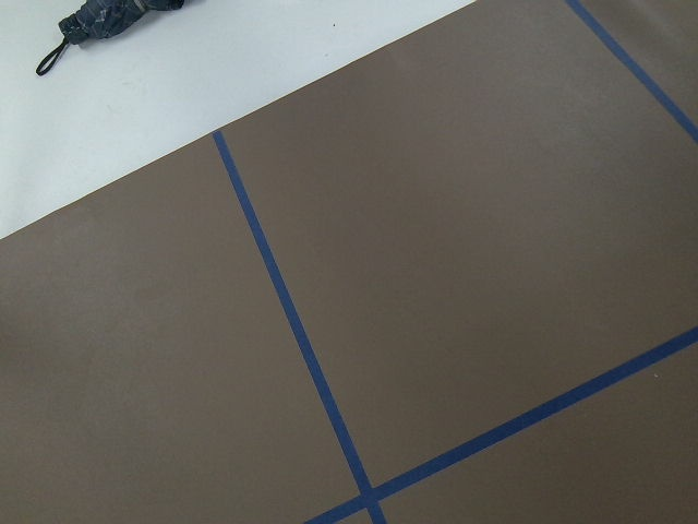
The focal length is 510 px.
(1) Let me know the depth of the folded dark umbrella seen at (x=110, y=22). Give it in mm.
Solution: 752 millimeters
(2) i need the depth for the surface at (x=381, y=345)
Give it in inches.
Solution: 17.3 inches
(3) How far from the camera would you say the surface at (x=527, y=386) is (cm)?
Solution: 40.7 centimeters
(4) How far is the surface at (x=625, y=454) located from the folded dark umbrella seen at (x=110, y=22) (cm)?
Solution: 84.2 centimeters
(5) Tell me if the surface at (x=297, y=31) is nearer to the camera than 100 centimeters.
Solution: Yes
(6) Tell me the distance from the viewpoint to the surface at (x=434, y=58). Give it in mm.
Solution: 537 millimeters
